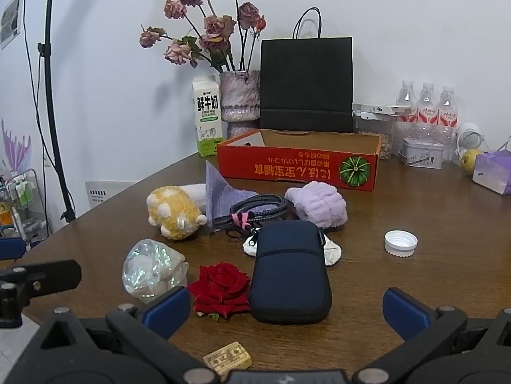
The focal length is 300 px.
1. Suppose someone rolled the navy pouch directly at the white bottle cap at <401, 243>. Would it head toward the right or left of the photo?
right
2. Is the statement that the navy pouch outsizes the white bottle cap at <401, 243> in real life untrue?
no
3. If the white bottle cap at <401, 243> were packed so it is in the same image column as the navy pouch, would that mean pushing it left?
yes
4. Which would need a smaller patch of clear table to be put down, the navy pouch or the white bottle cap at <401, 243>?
the white bottle cap
